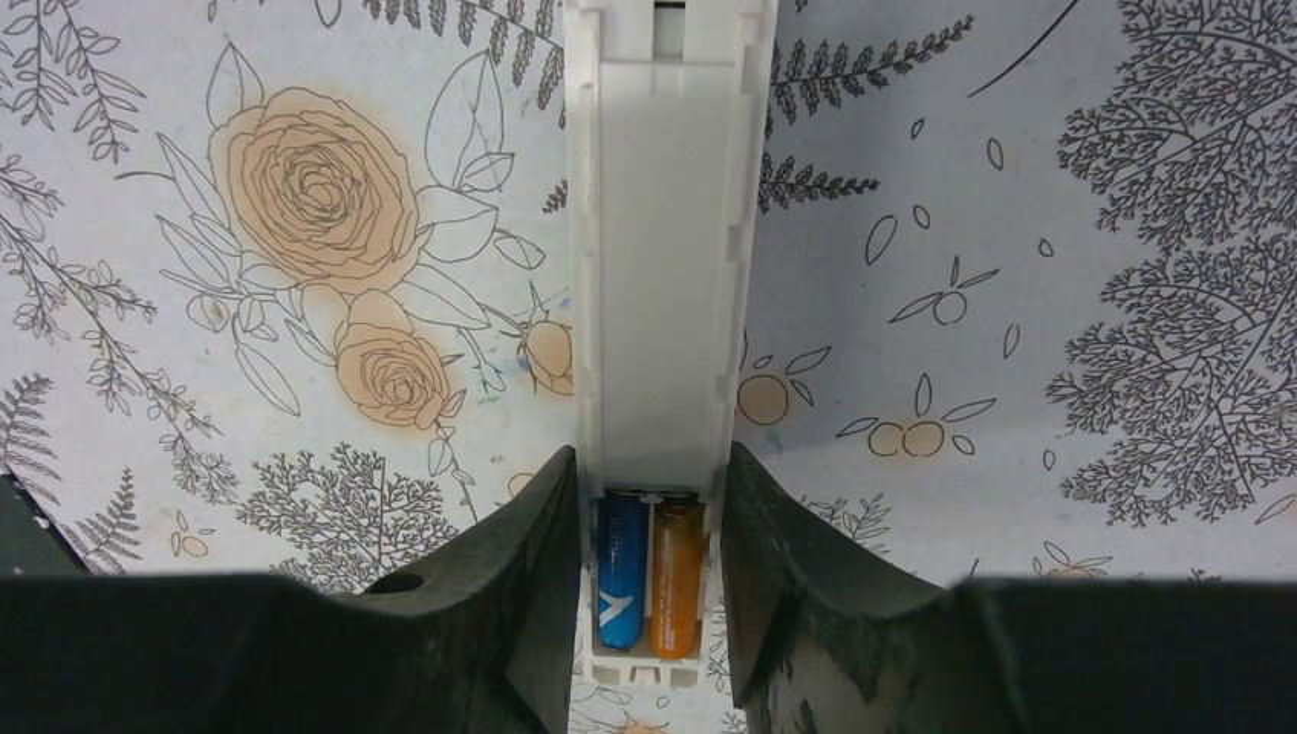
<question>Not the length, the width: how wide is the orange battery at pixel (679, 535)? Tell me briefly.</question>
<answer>0.4 inches, roughly.</answer>
